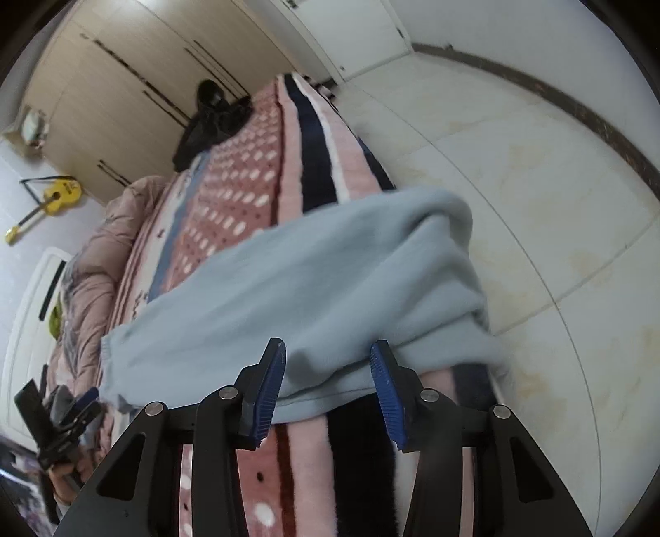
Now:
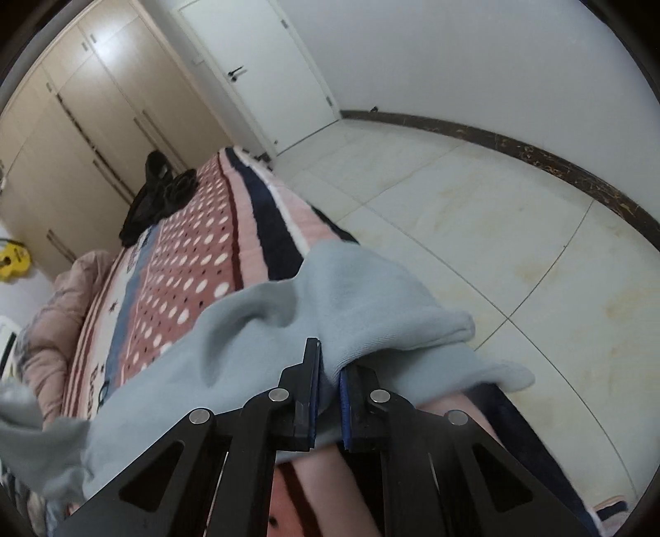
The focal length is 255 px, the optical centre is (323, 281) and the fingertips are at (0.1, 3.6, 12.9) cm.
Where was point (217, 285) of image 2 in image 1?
[254, 230]
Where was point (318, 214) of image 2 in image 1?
[369, 160]
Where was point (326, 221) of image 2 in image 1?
[376, 170]
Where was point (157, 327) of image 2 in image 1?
[196, 263]
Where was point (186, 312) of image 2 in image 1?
[222, 252]
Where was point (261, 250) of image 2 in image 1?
[301, 198]
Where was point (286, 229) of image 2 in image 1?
[330, 176]
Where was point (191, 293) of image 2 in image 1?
[230, 234]
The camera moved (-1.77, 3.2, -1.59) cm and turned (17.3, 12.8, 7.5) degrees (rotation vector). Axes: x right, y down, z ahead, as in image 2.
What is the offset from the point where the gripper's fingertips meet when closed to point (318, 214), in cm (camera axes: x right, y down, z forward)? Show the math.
Match in image 1: (369, 160)
Lens distortion: too large to triangulate
Depth by eye ~ 30.8 cm
Right of the camera ~ -0.7 cm
Down from the camera ~ -8.3 cm
From the fingertips = (right, down, depth) - fingertips = (-0.7, -8.3, 30.8) - (0.1, 3.6, 12.9) = (-0.8, -11.9, 17.9) cm
Would the fingertips close on that exact spot? no
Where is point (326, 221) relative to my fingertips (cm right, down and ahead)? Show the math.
Match in image 1: (376, 170)
Lens distortion: too large to triangulate
Depth by eye ~ 28.9 cm
Right of the camera = (x - centre x) * depth / focal length = (326 - 323) * 28.9 / 255 = 0.3 cm
Down from the camera = (y - centre y) * depth / focal length = (221 - 281) * 28.9 / 255 = -6.8 cm
From the fingertips = (right, down, depth) - fingertips = (0.3, -6.8, 28.9) - (0.1, 3.6, 12.9) = (0.2, -10.4, 16.0) cm
Would the fingertips close on that exact spot? no
